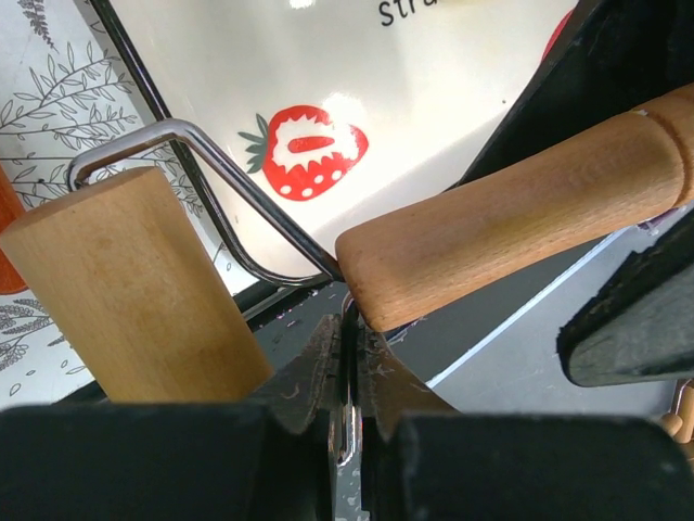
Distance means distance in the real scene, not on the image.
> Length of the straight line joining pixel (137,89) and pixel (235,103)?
about 0.040 meters
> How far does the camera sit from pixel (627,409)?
about 0.577 meters
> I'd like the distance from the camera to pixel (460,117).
about 0.280 meters
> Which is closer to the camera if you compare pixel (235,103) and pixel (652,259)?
pixel (652,259)
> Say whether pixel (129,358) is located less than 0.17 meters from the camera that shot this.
yes
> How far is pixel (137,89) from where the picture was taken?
about 0.189 meters
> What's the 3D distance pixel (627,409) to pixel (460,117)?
about 0.495 meters
